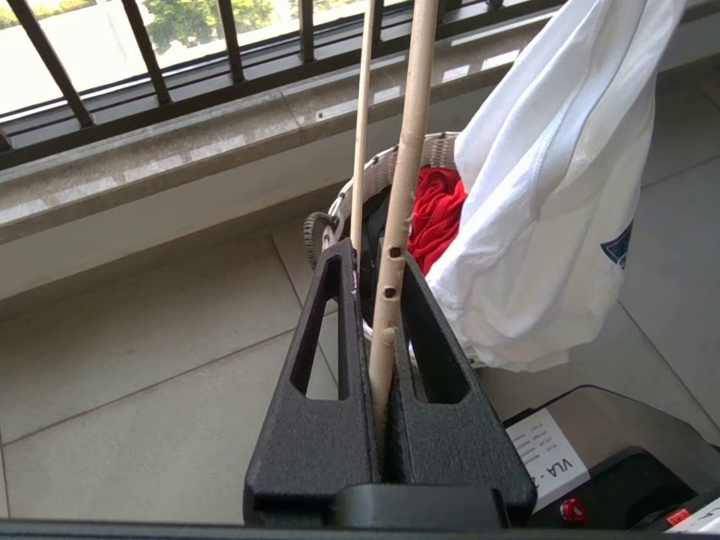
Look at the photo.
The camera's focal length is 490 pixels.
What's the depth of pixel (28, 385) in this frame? 85.8 cm
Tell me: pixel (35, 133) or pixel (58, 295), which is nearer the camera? pixel (35, 133)
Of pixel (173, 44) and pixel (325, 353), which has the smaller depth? pixel (173, 44)
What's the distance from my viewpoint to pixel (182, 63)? 78.6 cm
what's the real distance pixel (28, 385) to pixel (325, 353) 55.8 cm
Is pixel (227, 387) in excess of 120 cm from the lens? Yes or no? no
